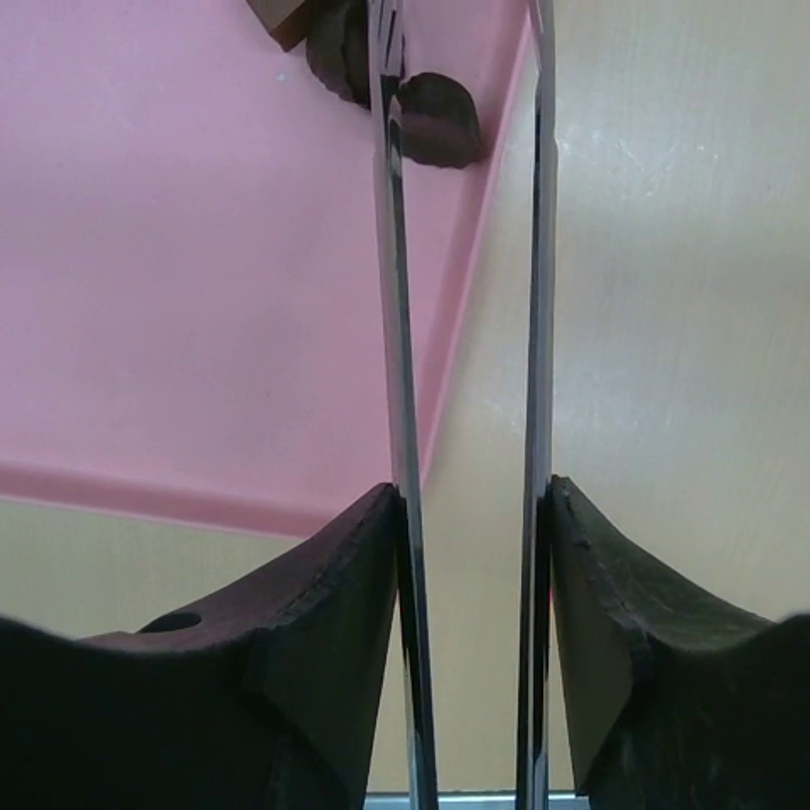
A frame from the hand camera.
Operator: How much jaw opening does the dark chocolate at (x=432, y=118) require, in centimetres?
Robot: about 2.1 centimetres
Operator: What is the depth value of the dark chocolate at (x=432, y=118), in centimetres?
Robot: about 18.4 centimetres
